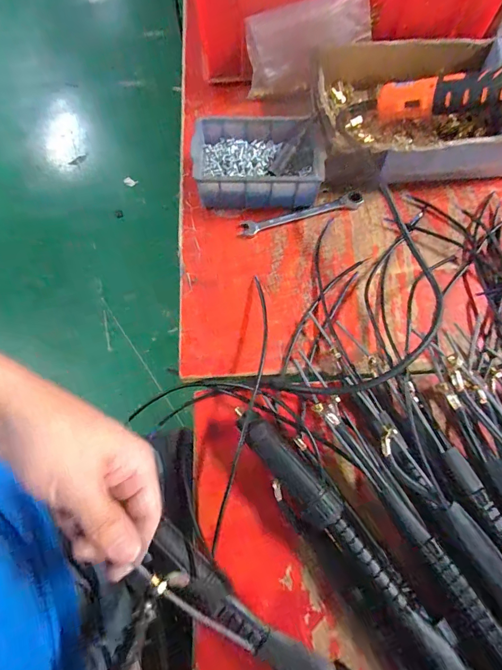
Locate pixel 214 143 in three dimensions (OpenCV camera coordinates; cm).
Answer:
(-4.4, -23.1, 45.8)

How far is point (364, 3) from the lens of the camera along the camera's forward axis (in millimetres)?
457

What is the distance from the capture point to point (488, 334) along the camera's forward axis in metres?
0.393

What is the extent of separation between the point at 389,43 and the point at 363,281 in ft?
1.058

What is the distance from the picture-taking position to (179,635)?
355 mm

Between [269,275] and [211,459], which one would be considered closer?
[211,459]

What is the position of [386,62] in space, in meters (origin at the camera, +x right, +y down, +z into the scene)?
(0.178, -0.358, 0.501)

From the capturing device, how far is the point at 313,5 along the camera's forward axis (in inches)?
17.92

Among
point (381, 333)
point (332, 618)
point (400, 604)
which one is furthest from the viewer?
point (381, 333)

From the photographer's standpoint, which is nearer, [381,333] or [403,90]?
[381,333]

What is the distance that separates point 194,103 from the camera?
529 mm

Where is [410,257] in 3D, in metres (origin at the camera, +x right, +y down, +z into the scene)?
(0.182, -0.088, 0.434)

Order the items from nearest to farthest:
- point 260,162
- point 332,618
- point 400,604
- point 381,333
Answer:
point 400,604 < point 332,618 < point 381,333 < point 260,162

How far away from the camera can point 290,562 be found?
0.325 meters

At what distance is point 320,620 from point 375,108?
556mm

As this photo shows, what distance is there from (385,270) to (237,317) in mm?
173

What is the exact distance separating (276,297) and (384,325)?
0.389 feet

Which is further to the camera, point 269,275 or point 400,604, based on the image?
point 269,275

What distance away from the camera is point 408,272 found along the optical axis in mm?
428

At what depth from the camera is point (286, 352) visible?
39.0 cm

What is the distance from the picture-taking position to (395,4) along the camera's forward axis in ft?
1.488

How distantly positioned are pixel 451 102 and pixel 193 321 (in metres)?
0.405

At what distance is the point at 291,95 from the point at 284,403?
429mm
